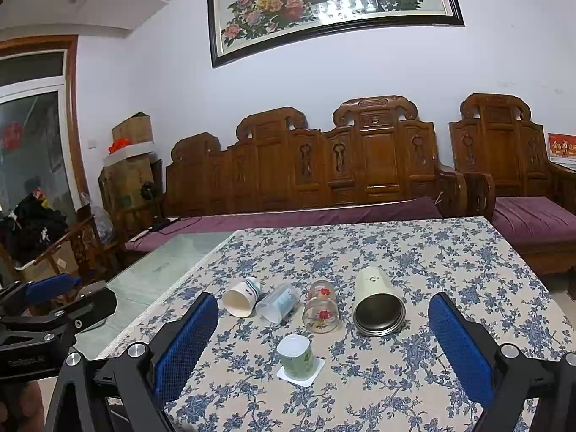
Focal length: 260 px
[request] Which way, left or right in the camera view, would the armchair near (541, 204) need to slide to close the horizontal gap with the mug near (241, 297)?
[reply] Left
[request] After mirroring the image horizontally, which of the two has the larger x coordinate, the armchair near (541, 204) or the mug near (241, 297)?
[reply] The mug
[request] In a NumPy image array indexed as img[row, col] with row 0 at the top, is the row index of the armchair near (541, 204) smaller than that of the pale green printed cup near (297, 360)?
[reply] Yes
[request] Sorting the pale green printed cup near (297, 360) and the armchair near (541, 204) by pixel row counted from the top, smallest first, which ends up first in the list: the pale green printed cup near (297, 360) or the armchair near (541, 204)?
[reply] The armchair
